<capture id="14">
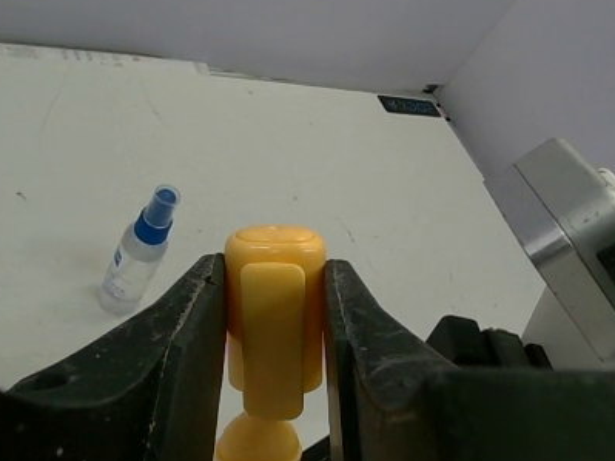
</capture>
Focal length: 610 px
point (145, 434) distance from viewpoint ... 79 mm
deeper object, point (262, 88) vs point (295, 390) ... point (262, 88)
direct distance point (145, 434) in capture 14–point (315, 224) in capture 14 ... 546 mm
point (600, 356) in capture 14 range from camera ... 141 mm
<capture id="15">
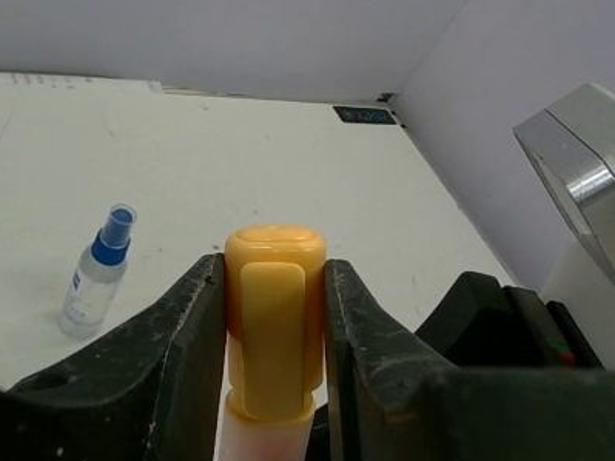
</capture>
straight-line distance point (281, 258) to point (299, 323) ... 16 mm
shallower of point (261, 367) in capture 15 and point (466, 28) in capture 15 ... point (261, 367) in capture 15
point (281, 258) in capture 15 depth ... 134 mm
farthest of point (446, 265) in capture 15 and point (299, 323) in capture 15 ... point (446, 265) in capture 15
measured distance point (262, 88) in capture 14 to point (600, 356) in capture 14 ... 623 mm
